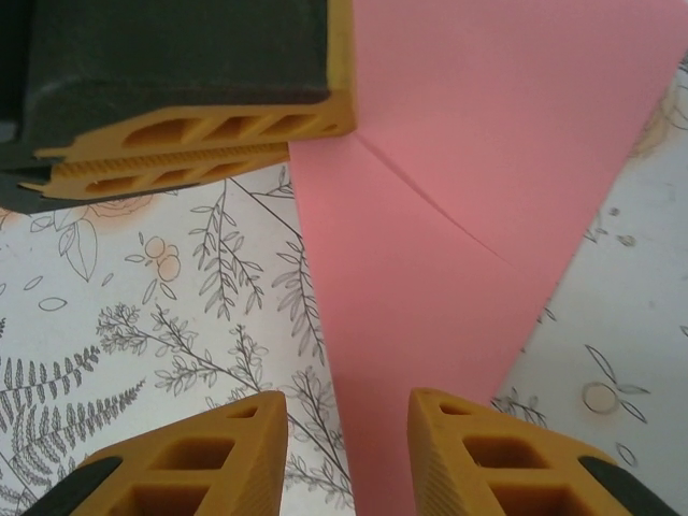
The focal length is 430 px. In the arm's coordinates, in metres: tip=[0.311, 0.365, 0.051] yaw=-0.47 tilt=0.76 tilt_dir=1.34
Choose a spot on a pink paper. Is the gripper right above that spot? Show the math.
Pink paper: pixel (447, 214)
Going straight down, the gripper lands at: (373, 403)
Error right in the picture: about 0.026 m
Error up in the picture: about 0.056 m
Picture right, in the arm's axes = (cos(yaw), sin(yaw)) = (cos(-0.47), sin(-0.47)) = (0.892, -0.453)
Picture up, in the arm's axes = (-sin(yaw), cos(yaw)) = (0.453, 0.892)
Move = error right * picture right + error up * picture up = 0.026 * (0.892, -0.453) + 0.056 * (0.453, 0.892) = (0.049, 0.038) m
Goal = tip + move = (0.311, 0.365) + (0.049, 0.038) = (0.360, 0.403) m
Length of the move = sqrt(0.049^2 + 0.038^2) = 0.062 m
Lined up (within 0.02 m)? 0.062 >= 0.02, so no
